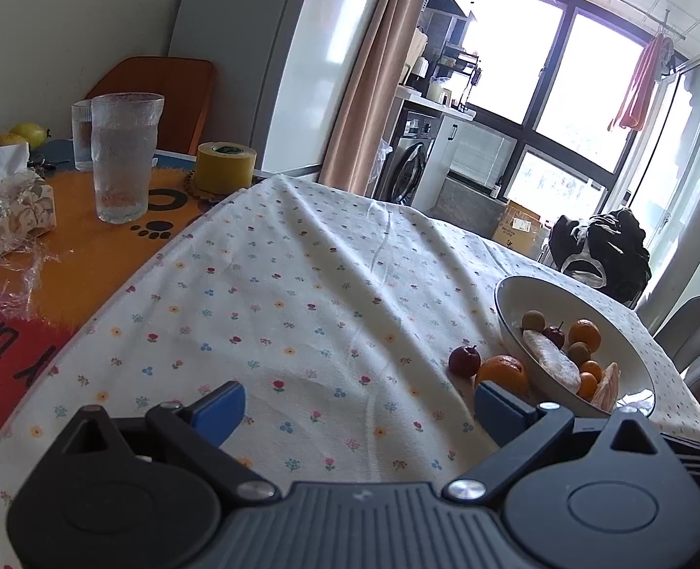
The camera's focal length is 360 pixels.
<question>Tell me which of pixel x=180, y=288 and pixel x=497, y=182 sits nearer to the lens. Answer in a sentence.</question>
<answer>Comparing pixel x=180, y=288 and pixel x=497, y=182, the smaller distance from the camera belongs to pixel x=180, y=288.</answer>
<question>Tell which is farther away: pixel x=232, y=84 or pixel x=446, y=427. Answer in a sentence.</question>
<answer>Between pixel x=232, y=84 and pixel x=446, y=427, the more distant from the lens is pixel x=232, y=84.</answer>
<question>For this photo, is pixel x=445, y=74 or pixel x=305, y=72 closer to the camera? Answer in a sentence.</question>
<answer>When pixel x=445, y=74 and pixel x=305, y=72 are compared by distance to the camera, the closer is pixel x=305, y=72.</answer>
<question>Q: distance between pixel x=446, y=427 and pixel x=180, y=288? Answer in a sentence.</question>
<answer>The estimated distance from pixel x=180, y=288 to pixel x=446, y=427 is 8.4 in.</answer>
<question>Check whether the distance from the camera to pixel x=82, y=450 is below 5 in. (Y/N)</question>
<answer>Y</answer>
